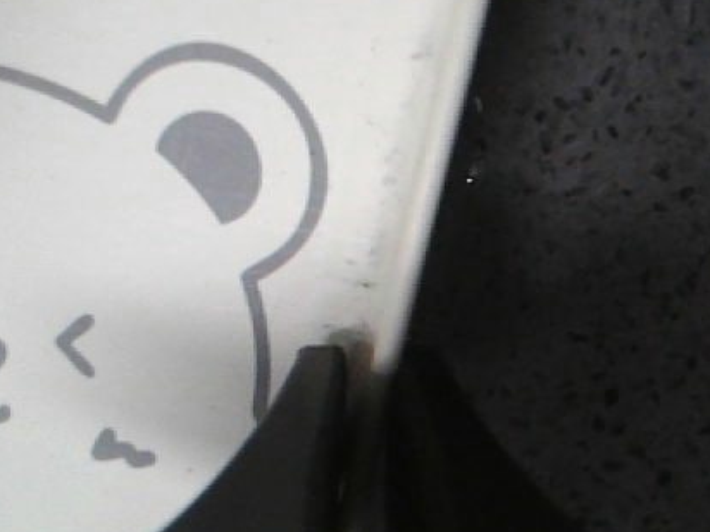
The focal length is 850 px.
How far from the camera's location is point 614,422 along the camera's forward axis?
12.6cm

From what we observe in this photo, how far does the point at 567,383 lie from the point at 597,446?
0.010 meters

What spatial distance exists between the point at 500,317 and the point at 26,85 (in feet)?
0.255

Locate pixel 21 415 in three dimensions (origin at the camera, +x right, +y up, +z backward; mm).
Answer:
(-53, -24, -140)

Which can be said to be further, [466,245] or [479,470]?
[466,245]

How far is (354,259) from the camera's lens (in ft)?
0.389

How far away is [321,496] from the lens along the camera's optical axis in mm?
82

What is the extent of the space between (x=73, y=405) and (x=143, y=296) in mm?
23

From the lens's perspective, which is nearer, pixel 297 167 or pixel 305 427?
pixel 305 427

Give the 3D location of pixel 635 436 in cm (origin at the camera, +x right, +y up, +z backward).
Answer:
(4.1, -2.5, -12.6)

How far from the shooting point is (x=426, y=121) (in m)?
0.111

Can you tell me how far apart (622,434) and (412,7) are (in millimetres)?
69

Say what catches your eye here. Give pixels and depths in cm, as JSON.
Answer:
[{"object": "bear drawing", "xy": [78, 310], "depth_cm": 13.3}]

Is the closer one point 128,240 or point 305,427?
point 305,427

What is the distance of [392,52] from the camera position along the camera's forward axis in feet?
0.358

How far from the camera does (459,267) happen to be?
5.00 inches

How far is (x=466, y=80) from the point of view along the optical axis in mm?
113

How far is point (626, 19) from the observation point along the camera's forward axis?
0.112m
